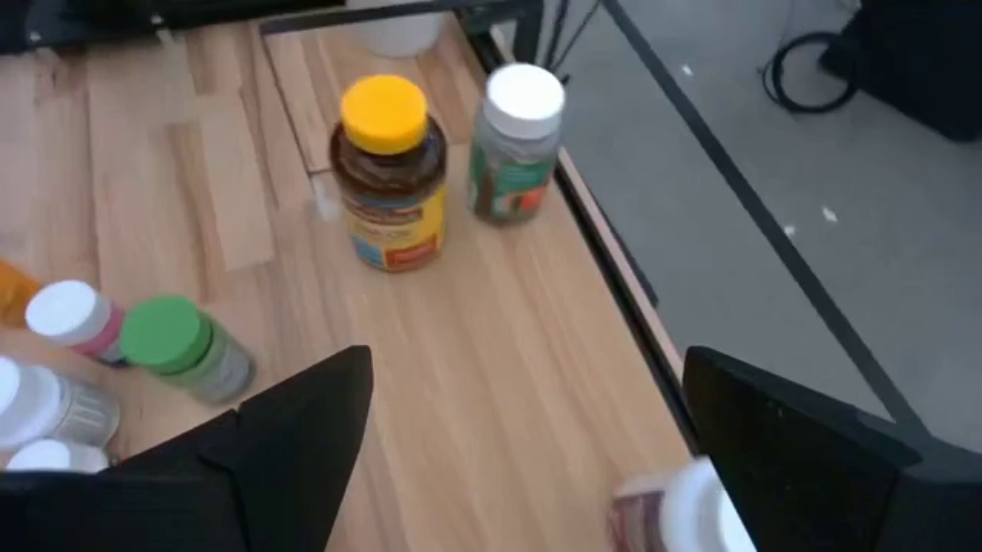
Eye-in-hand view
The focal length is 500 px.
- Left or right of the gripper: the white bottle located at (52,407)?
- left
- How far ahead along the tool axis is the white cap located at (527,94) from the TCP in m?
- 0.241 meters
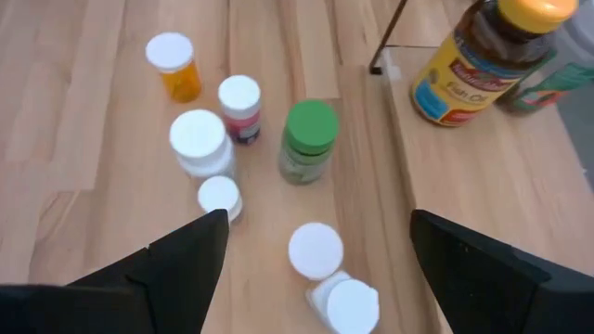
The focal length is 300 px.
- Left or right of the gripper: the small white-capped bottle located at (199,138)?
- left
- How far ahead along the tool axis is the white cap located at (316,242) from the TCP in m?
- 0.112 meters
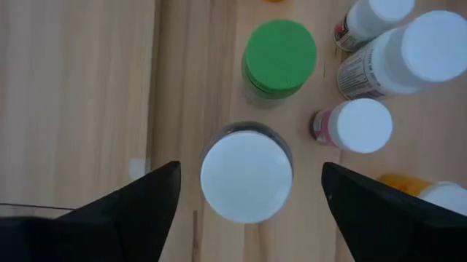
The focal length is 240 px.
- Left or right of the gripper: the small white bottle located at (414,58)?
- right
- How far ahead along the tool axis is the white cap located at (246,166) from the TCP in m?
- 0.013 meters
